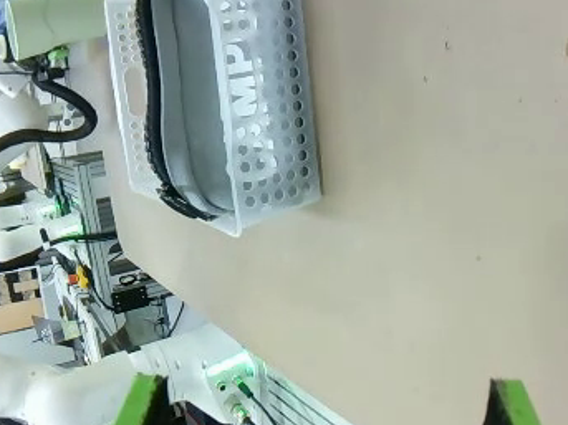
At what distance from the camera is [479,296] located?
318 millimetres

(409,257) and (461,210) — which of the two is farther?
(409,257)

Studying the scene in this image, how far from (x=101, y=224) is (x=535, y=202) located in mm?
2230

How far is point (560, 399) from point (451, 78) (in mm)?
177

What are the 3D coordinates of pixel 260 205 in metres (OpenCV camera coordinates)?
(-0.016, -0.005, 0.410)

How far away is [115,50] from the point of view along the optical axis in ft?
1.999

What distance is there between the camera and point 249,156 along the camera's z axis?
406mm

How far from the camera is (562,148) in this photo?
25.0 cm

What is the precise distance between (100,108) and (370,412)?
2.564 ft

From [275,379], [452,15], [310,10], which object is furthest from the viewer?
[275,379]

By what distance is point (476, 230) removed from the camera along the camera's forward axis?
311 mm

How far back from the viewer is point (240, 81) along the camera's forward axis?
395mm

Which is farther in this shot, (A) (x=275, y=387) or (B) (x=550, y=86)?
(A) (x=275, y=387)

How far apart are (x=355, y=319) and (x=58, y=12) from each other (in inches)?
23.11

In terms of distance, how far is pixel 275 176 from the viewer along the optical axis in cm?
41.4

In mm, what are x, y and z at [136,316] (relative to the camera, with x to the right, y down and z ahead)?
(-642, 454, 2535)

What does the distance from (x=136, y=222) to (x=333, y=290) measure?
576 mm

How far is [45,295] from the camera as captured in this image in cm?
308.1

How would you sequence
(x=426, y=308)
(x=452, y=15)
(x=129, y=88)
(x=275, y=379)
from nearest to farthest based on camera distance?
(x=452, y=15) < (x=426, y=308) < (x=129, y=88) < (x=275, y=379)

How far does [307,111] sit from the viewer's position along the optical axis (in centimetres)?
42.2

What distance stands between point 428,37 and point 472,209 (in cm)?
9.6

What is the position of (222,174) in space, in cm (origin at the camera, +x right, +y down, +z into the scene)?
(-4.3, -2.7, 42.3)

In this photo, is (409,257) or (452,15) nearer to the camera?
(452,15)
